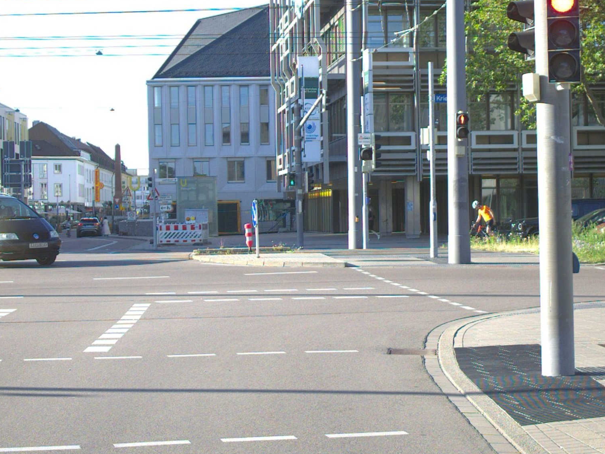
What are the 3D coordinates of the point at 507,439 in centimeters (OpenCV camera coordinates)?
(133, 137, 893)

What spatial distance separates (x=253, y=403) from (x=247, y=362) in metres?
2.62

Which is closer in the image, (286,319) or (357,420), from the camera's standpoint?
(357,420)

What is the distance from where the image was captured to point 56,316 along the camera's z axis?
18.7m

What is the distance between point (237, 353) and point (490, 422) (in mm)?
4639

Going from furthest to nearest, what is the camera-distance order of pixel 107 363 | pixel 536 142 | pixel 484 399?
pixel 536 142
pixel 107 363
pixel 484 399

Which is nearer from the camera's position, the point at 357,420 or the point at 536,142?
the point at 357,420

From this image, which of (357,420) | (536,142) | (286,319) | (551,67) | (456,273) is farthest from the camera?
(536,142)

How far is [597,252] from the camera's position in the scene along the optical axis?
30729 mm

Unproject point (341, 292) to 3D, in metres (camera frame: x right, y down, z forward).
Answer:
(0.65, 1.09, 22.90)

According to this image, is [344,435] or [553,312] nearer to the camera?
[344,435]

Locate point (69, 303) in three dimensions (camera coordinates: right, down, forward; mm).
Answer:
(-3517, 1155, 20741)

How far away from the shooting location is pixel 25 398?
1070 cm

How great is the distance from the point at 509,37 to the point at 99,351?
47.7 meters

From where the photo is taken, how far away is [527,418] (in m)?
9.71

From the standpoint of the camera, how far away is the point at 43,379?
11857mm

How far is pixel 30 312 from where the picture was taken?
19.4 metres

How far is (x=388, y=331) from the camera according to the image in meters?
16.0

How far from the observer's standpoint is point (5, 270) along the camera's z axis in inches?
1189

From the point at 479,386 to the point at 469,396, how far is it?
484mm

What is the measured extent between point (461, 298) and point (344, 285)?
130 inches

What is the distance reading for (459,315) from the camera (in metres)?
18.6

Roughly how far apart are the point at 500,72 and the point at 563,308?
39.8m
